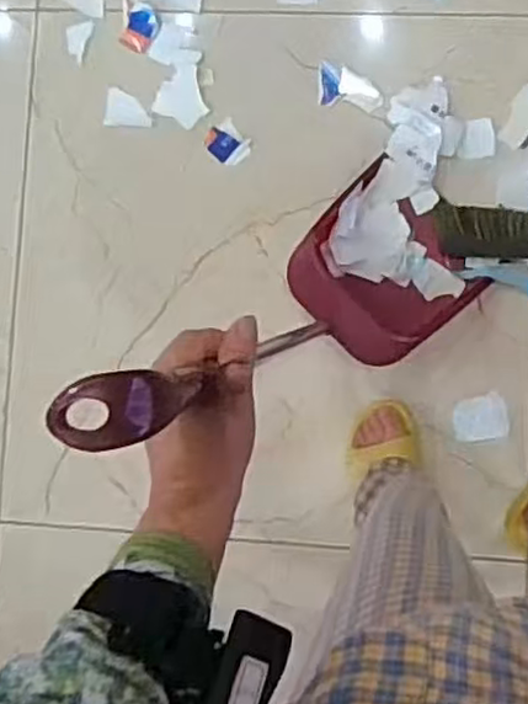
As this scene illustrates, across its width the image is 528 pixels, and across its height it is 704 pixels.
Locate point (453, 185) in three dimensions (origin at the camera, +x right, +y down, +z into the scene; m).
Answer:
(0.277, -0.244, 1.115)

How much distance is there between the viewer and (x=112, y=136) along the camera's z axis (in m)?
1.24

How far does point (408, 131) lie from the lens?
3.675ft

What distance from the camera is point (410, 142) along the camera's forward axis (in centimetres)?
112.0

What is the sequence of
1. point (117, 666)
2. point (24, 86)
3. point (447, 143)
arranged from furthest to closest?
1. point (24, 86)
2. point (447, 143)
3. point (117, 666)

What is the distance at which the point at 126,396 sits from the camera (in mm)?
375

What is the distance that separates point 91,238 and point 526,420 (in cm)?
71.1

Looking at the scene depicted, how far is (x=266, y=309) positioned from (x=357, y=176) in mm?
241

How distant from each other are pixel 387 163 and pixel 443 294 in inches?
8.28

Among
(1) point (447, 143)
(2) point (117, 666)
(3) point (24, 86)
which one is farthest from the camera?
(3) point (24, 86)

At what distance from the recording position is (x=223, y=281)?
3.996 ft

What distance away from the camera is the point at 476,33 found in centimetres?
108.0

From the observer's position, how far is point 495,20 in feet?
3.51

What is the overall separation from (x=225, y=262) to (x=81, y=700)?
89.5 centimetres

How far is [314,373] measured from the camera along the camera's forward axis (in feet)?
3.87

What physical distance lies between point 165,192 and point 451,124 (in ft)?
1.48

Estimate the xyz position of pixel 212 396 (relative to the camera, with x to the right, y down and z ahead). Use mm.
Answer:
(-26, 21, 449)

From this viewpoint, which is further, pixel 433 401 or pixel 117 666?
pixel 433 401

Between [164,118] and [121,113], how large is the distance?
0.237ft

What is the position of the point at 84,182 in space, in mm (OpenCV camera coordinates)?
(-279, -270, 1260)

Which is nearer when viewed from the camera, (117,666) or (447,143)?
(117,666)

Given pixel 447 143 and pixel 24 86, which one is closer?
pixel 447 143

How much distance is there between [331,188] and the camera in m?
1.16
